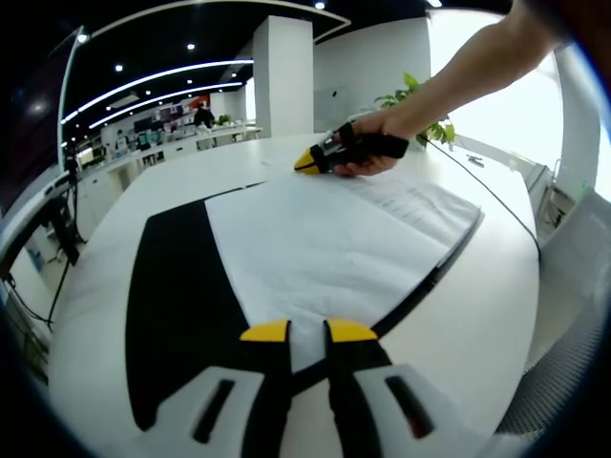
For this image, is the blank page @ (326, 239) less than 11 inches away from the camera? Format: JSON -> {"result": true}
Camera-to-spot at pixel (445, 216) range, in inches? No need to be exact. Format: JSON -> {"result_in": 9}
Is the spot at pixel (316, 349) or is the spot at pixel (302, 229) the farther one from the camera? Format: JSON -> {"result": "spot at pixel (302, 229)"}
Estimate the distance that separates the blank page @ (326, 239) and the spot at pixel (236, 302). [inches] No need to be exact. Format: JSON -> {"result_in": 4}
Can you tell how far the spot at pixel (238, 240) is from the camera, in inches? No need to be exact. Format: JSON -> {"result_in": 8}
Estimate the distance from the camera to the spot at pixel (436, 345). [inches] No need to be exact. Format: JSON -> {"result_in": 4}
